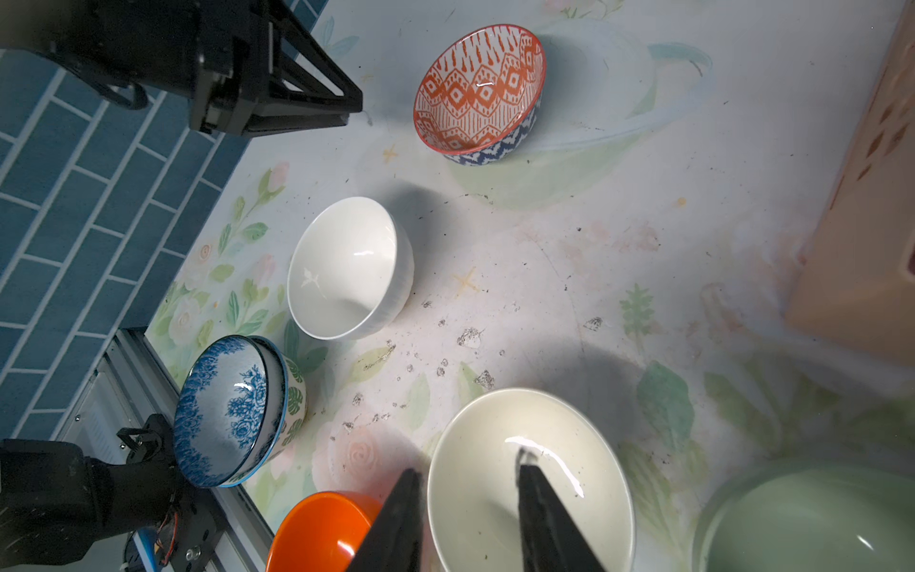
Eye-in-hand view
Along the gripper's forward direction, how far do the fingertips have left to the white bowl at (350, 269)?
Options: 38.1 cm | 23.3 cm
23.3 cm
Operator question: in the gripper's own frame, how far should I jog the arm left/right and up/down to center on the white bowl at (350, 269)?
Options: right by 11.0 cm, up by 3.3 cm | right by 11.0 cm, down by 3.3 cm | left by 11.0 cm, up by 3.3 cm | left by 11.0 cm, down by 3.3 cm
left by 11.0 cm, down by 3.3 cm
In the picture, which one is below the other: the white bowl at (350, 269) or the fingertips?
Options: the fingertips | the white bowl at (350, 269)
the fingertips
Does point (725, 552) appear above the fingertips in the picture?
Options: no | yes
no
